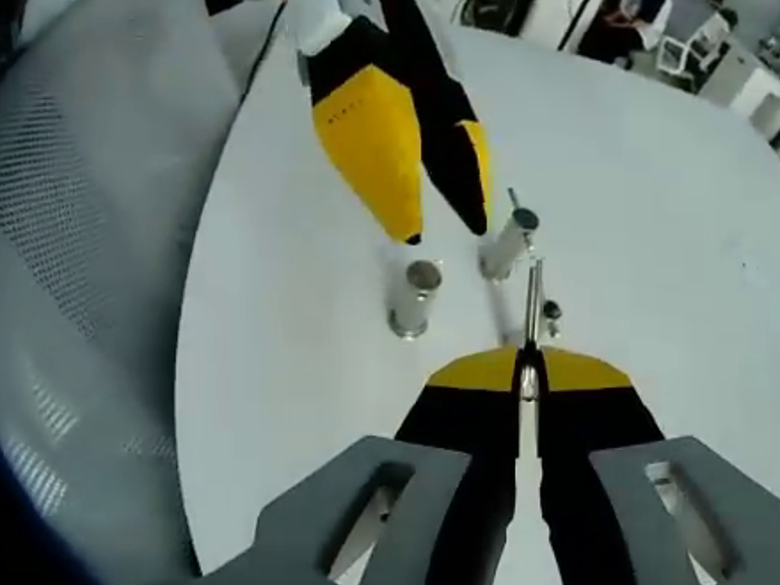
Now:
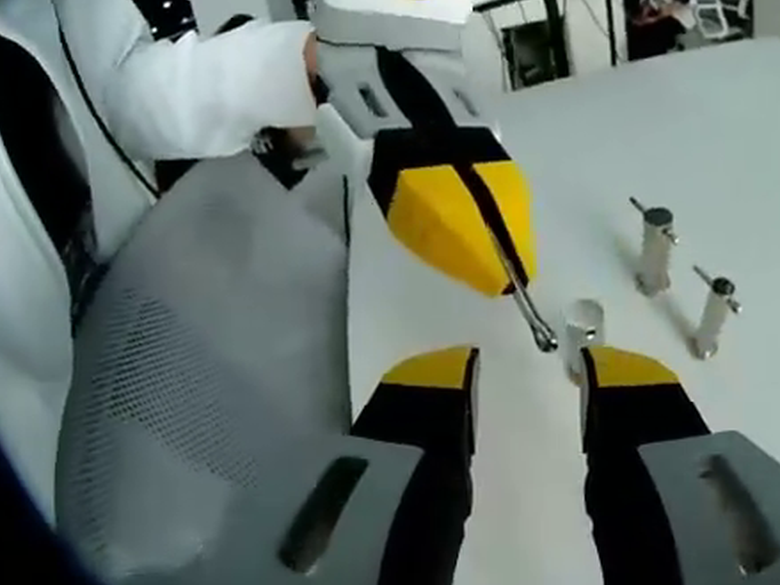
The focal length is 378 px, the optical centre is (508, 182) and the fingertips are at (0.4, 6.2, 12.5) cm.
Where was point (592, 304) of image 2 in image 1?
[435, 270]
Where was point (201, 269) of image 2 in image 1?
[104, 73]
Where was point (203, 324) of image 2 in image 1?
[87, 132]
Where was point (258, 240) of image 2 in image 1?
[165, 58]
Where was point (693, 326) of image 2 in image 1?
[512, 326]
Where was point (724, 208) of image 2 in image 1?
[586, 234]
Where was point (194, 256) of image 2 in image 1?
[103, 58]
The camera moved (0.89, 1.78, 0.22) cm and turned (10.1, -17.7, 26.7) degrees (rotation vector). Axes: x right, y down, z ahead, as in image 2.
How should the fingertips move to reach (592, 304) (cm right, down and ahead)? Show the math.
In image 1: (435, 270)
Lens distortion: small
Corrected for the turn = (435, 270) rotated by (-10.1, 17.7, -26.7) degrees = (615, 341)
Shift in y = 341 - 304 = 37 px
Pixels from centre = 341 - 182 = 159 px
Depth = (focal length × move down - pixels from centre × move ahead) / shift = (378 × 1.78 - 159 × 0.22) / 37 = (672.84 - 34.98) / 37 = 637.86 / 37 = 17.2 cm
Right of the camera ≈ 4.0 cm
Down from the camera ≈ 5.9 cm
Offset = (right, down, depth) - fingertips = (4.0, 5.9, 17.2) - (0.4, 6.2, 12.5) = (3.6, -0.3, 4.7) cm
Is that point where the fingertips would close? no
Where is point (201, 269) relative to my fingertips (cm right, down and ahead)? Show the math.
In image 1: (104, 73)
Lens distortion: too large to triangulate
Depth ≈ 20.6 cm
Right of the camera ≈ -22.8 cm
Down from the camera ≈ 6.4 cm
Offset = (right, down, depth) - fingertips = (-22.8, 6.4, 20.6) - (0.4, 6.2, 12.5) = (-23.2, 0.2, 8.1) cm
Is that point where the fingertips would close? no
